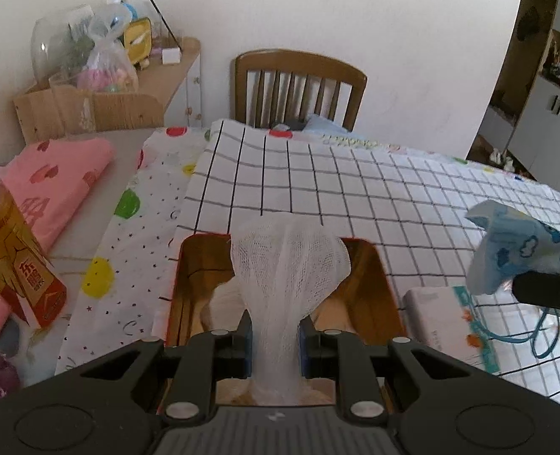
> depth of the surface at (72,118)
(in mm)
477 millimetres
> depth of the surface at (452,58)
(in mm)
1027 millimetres
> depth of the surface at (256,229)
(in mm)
168 millimetres
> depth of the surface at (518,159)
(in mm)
2104 millimetres
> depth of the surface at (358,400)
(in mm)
61 millimetres
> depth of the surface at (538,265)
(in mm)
132 millimetres
